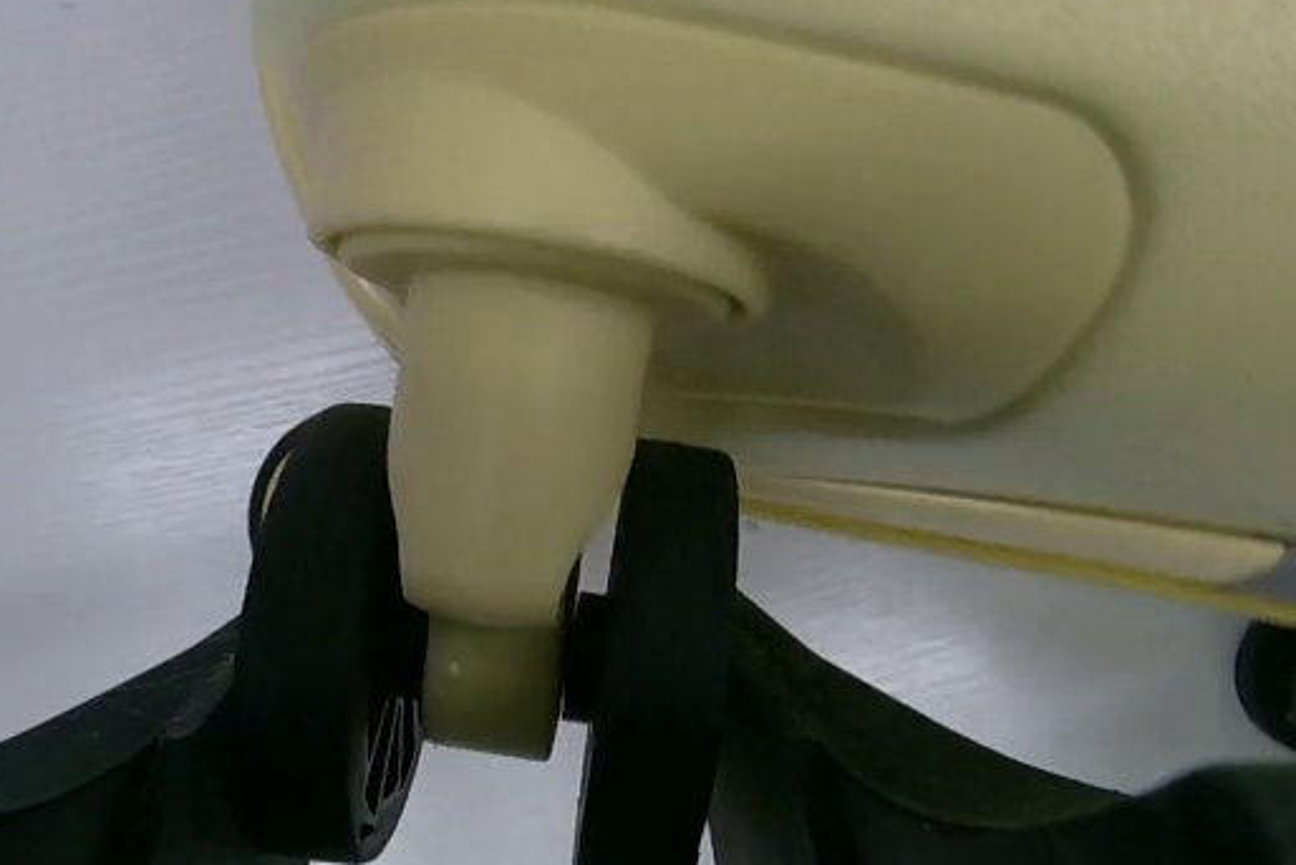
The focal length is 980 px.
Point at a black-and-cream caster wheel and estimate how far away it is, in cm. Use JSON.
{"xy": [324, 707], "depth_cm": 9.4}
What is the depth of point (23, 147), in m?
0.269
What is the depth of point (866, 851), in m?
0.067
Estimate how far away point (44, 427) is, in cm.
27.2
